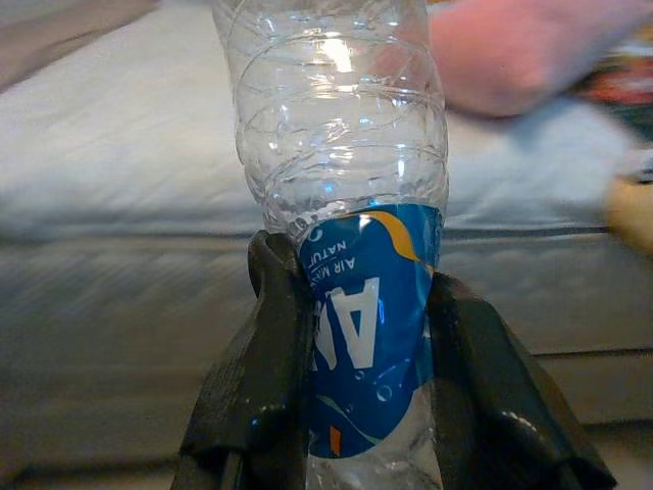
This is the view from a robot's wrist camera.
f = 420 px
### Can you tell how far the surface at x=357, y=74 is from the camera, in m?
It's roughly 0.108 m from the lens.

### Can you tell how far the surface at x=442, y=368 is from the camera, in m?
It's roughly 0.072 m from the lens.

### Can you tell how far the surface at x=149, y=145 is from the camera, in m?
It's roughly 0.470 m from the lens.

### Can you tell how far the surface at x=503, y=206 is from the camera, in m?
It's roughly 0.474 m from the lens.

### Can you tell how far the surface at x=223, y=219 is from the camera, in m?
It's roughly 0.444 m from the lens.

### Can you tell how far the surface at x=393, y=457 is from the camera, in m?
It's roughly 0.074 m from the lens.

